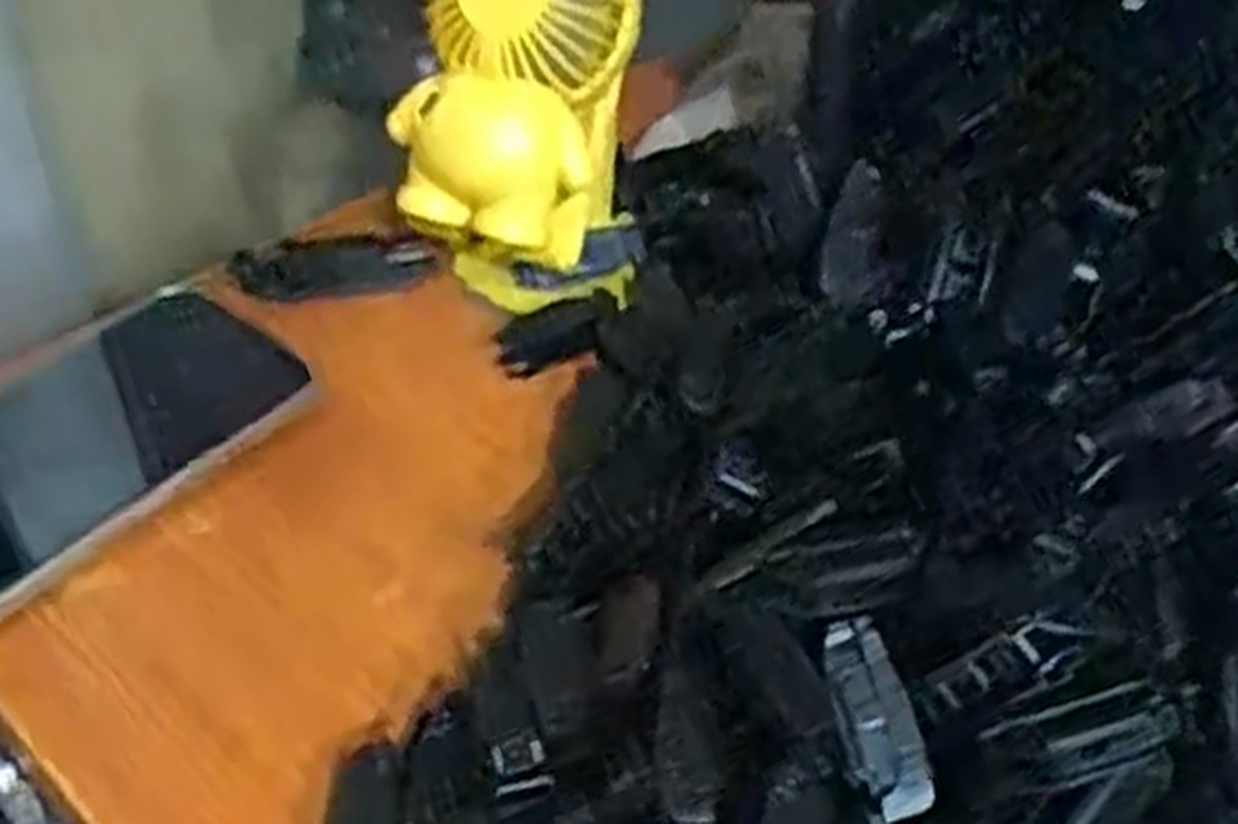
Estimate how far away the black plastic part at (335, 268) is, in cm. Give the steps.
Endpoints: (230, 276), (440, 256)
True size ≈ 8.0 cm
Size in pixels = sqrt((440 - 230)^2 + (276 - 256)^2) = 211 px
Focal length ≈ 1460 px
Distance from the camera = focal length * true size / size in pixels = 1460 * 8.0 / 211 = 55.4 cm
